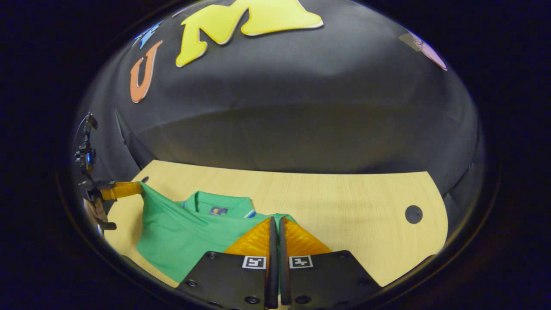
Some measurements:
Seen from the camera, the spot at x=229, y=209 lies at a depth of 254 millimetres.
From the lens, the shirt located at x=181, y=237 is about 176 millimetres away.
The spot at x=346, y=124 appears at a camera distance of 227 millimetres.
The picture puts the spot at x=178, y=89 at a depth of 242 millimetres.
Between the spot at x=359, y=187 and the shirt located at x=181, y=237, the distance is 387 millimetres.
